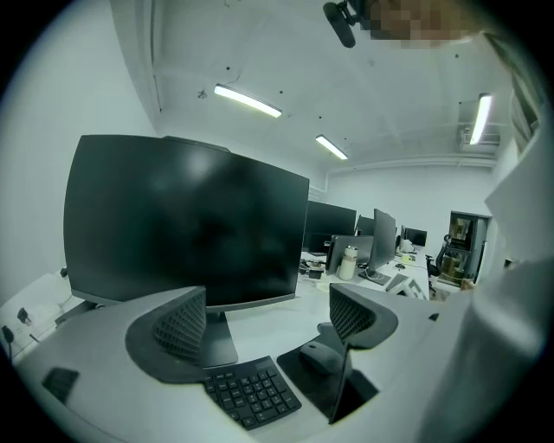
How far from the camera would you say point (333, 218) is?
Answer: 0.967 metres
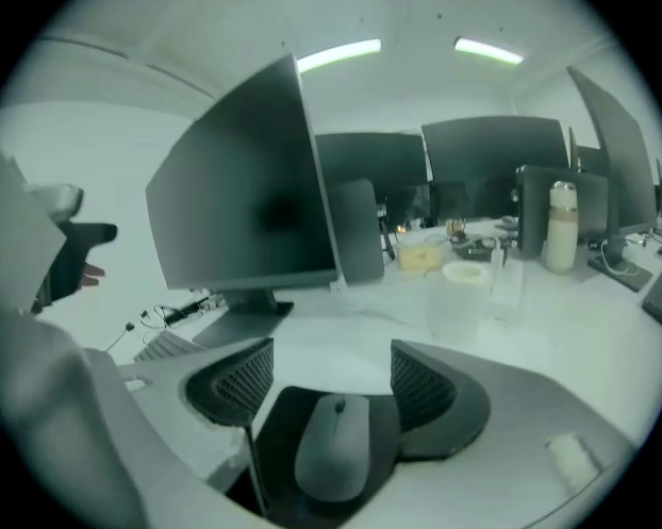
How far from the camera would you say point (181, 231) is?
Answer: 0.263 metres
